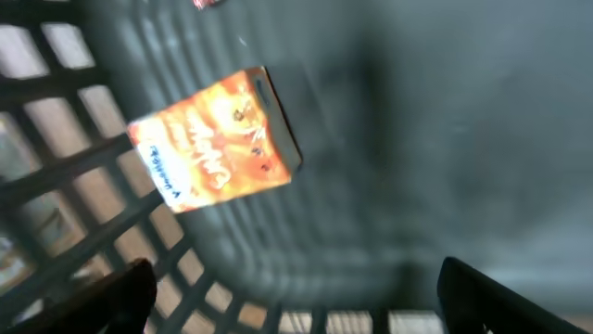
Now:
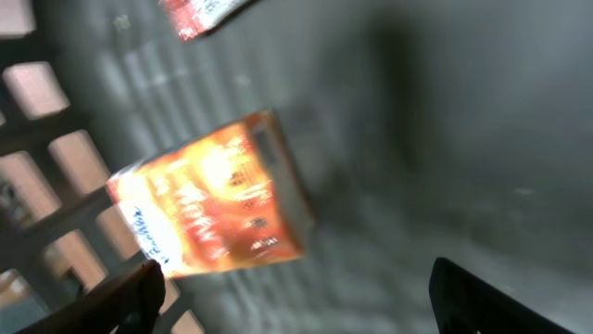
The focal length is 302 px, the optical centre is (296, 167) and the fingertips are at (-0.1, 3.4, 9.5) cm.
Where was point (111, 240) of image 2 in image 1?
[129, 179]
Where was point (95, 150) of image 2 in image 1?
[115, 103]
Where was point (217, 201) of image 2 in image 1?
[222, 135]
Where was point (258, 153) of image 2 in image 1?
[256, 95]
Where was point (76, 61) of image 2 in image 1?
[100, 26]
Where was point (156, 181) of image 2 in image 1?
[171, 122]
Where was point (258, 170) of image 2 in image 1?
[257, 108]
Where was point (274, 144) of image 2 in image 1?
[268, 90]
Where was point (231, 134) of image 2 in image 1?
[235, 81]
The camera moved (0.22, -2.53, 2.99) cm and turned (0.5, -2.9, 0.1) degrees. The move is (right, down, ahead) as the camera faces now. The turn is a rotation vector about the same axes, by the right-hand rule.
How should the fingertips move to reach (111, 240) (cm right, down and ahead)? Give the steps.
Same point in image 1: (129, 179)
Lens distortion: small
Corrected for the turn = (129, 179) rotated by (-0.5, 2.9, -0.1) degrees = (148, 182)
Parallax in y = 182 − 240 = -58 px
Pixels from centre = 182 − 167 = 15 px
Depth = (focal length × move down − pixels from centre × move ahead) / parallax = (302 × (-2.53) − 15 × 2.99) / (-58) = (-764.06 − 44.85) / (-58) = -808.91 / (-58) = 13.9 cm
Right of the camera = (x − centre x) × depth / focal length = (111 − 296) × 13.9 / 302 = -8.5 cm
Down from the camera = (y − centre y) × depth / focal length = (240 − 167) × 13.9 / 302 = 3.4 cm
From the fingertips = (right, down, depth) − fingertips = (-8.5, 3.4, 13.9) − (-0.1, 3.4, 9.5) = (-8.4, 0.0, 4.4) cm
Between the fingers? no
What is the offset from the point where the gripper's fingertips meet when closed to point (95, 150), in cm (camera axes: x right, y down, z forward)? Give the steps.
Same point in image 1: (115, 103)
Lens distortion: small
Corrected for the turn = (115, 103) rotated by (-0.5, 2.9, -0.1) degrees = (135, 108)
Parallax in y = 108 − 150 = -42 px
Pixels from centre = 108 − 167 = -59 px
Depth = (focal length × move down − pixels from centre × move ahead) / parallax = (302 × (-2.53) − (-59) × 2.99) / (-42) = (-764.06 − (-176.41)) / (-42) = -587.65 / (-42) = 14.0 cm
Right of the camera = (x − centre x) × depth / focal length = (95 − 296) × 14.0 / 302 = -9.3 cm
Down from the camera = (y − centre y) × depth / focal length = (150 − 167) × 14.0 / 302 = -0.8 cm
From the fingertips = (right, down, depth) − fingertips = (-9.3, -0.8, 14.0) − (-0.1, 3.4, 9.5) = (-9.2, -4.2, 4.5) cm
Between the fingers? no
